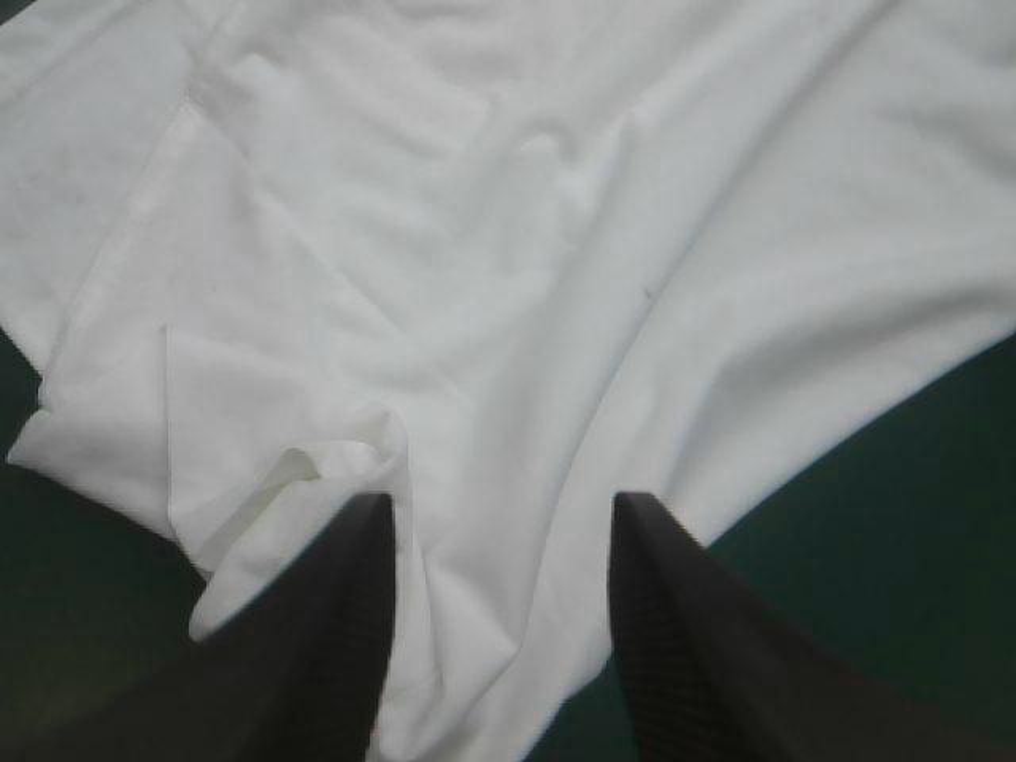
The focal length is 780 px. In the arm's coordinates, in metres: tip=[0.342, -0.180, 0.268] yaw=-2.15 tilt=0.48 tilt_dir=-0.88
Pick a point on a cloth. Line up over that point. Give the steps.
Cloth: at (499, 265)
Going straight down, the gripper lands at: (432, 471)
Offset right in the picture: about 0.028 m
Offset up in the picture: about 0.082 m
Picture right, in the arm's axes = (cos(yaw), sin(yaw)) = (cos(-2.15), sin(-2.15)) = (-0.547, -0.837)
Picture up, in the arm's axes = (-sin(yaw), cos(yaw)) = (0.837, -0.547)
Move = offset right * picture right + offset up * picture up = 0.028 * (-0.547, -0.837) + 0.082 * (0.837, -0.547) = (0.053, -0.068) m
Goal = tip + move = (0.342, -0.180) + (0.053, -0.068) = (0.395, -0.248) m
Distance to move = sqrt(0.053^2 + (-0.068)^2) = 0.086 m
Lined up before the move (within 0.02 m)? 0.086 >= 0.02, so no
